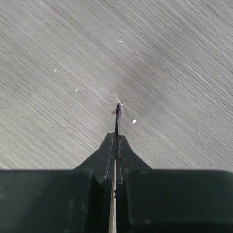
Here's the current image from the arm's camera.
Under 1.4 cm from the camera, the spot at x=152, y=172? No
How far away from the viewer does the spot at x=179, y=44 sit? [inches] ~8.5 in
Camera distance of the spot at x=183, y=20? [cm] ~21.2 cm
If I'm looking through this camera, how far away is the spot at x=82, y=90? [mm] ~231 mm
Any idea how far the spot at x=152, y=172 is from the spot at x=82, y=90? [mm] ~207 mm
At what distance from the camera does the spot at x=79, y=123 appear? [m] ~0.238 m
